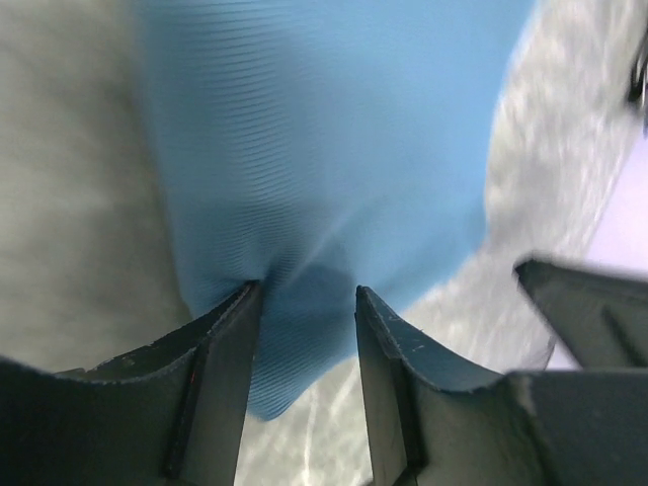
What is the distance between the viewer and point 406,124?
178 millimetres

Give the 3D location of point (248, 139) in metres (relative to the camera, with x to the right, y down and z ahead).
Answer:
(-0.024, -0.034, 0.126)

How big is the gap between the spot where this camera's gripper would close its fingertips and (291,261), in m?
0.02

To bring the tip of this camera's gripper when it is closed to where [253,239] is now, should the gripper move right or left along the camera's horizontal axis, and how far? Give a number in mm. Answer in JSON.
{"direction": "left", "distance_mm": 19}

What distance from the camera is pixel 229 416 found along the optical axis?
105 millimetres

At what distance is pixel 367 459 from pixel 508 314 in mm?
219

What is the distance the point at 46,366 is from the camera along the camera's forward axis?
12.1cm

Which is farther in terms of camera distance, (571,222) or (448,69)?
(571,222)

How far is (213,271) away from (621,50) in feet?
1.40

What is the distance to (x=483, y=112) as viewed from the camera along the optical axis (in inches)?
9.08

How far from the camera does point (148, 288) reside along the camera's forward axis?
0.14 meters

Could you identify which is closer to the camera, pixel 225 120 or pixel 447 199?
pixel 225 120

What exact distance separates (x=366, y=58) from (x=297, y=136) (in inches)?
1.58

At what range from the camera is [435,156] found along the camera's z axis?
20.5 centimetres

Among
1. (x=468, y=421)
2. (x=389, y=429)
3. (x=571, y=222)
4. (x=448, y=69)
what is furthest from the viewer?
(x=571, y=222)

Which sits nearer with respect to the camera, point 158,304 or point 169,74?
point 169,74

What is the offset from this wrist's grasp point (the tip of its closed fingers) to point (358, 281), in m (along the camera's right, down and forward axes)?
(0.024, 0.000, 0.047)

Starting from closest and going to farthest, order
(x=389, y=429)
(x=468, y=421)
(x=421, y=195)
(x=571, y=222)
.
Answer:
(x=468, y=421), (x=389, y=429), (x=421, y=195), (x=571, y=222)

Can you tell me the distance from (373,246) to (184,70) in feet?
0.39

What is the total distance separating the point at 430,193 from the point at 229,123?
0.13 m

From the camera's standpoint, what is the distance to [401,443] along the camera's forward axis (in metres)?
0.07

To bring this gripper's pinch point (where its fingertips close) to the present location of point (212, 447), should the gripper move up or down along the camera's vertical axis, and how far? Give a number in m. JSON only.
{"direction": "down", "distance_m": 0.029}

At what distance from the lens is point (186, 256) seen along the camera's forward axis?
133mm

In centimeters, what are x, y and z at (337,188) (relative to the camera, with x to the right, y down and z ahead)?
(0.6, -2.3, 16.3)

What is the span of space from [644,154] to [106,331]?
661 millimetres

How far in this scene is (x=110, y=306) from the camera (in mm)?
129

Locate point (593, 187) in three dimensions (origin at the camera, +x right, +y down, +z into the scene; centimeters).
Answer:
(32.6, -6.9, 47.1)
